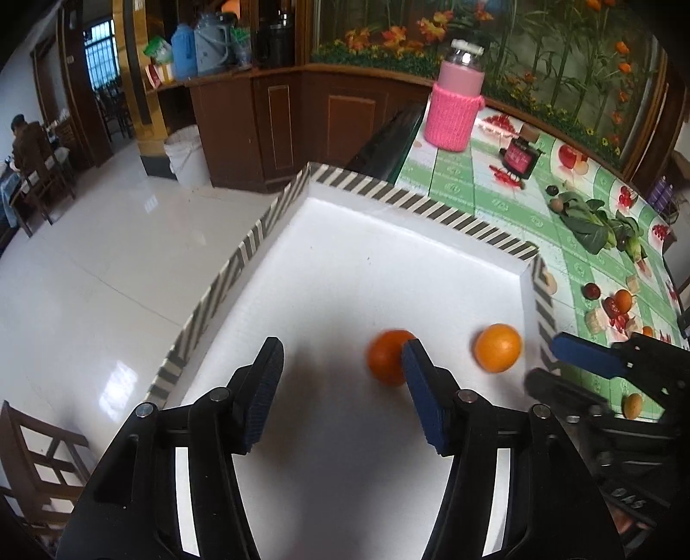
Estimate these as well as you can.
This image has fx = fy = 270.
which farther the lighter orange near (497, 349) or the surface at (503, 129) = surface at (503, 129)
the darker orange near (385, 356) vs the small dark box near (519, 157) nearer = darker orange
depth at the pink knitted sleeve near (454, 112) (m) = 0.31
camera-nearest of the green fruit-print cloth near (488, 188) and the surface at (305, 79) = green fruit-print cloth near (488, 188)
Euclidean the pink knitted sleeve near (454, 112)–the small dark box near (519, 157) (m) = 0.13
